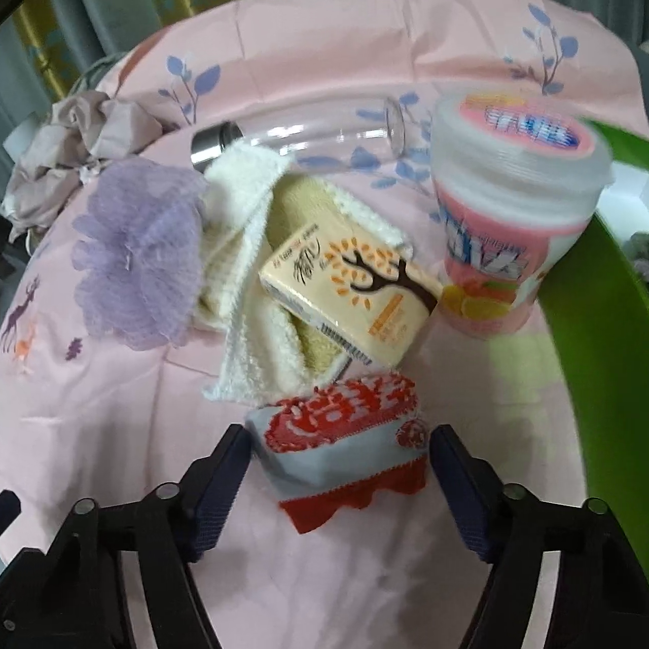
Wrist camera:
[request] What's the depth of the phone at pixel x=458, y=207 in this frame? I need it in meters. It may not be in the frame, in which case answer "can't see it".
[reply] can't see it
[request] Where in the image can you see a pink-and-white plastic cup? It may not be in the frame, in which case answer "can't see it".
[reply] x=515, y=202
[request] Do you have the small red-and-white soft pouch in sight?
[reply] yes
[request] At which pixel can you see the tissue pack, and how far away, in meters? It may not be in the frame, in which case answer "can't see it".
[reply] x=353, y=294, 0.133 metres
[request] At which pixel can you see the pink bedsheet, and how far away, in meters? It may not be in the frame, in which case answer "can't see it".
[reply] x=88, y=431, 0.160 metres
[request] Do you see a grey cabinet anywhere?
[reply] no
